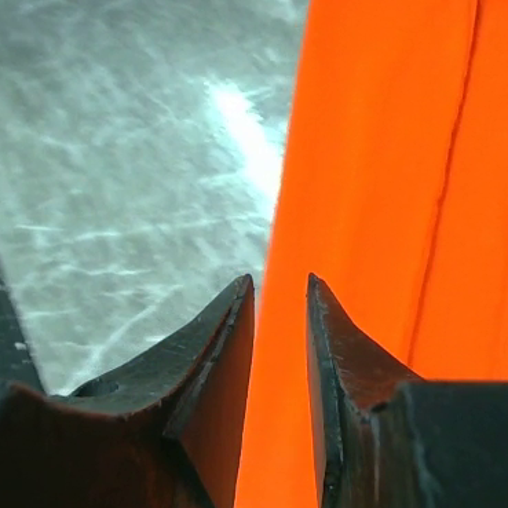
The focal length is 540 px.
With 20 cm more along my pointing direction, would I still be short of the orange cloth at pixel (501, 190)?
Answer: no
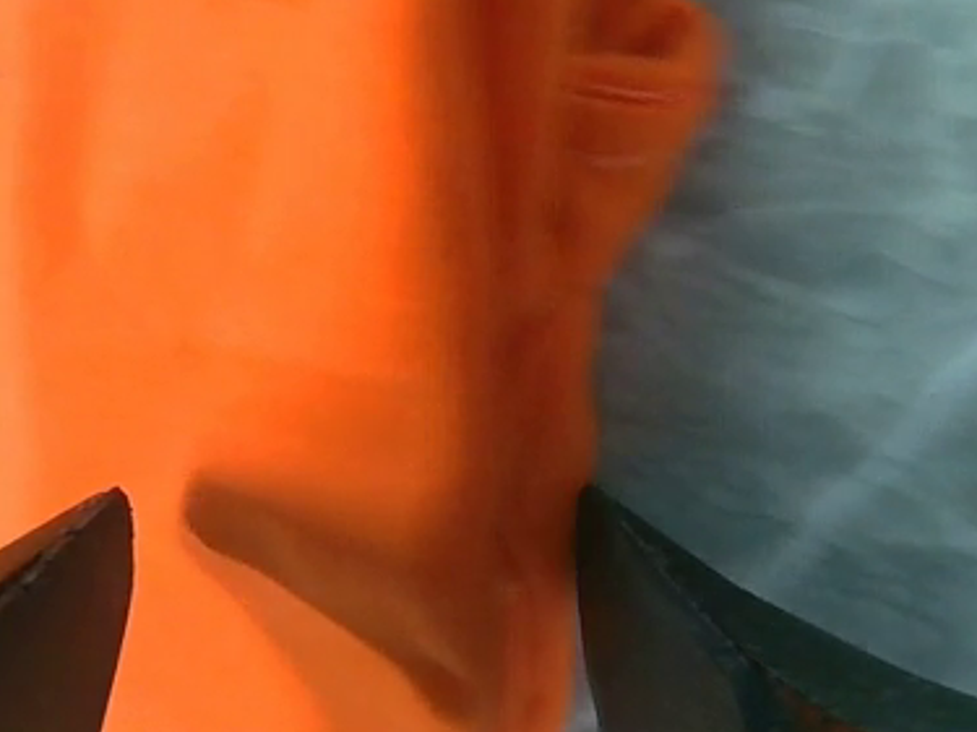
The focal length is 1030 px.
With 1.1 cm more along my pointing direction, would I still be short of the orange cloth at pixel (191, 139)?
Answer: yes
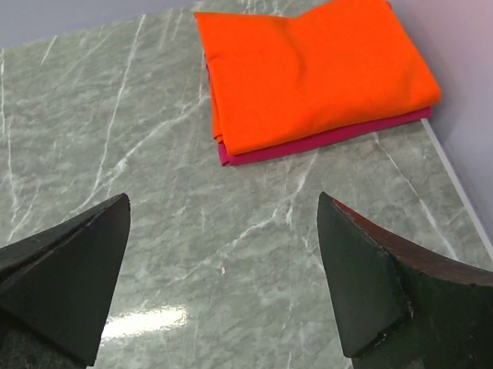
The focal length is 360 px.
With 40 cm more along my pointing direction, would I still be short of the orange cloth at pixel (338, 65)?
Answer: no
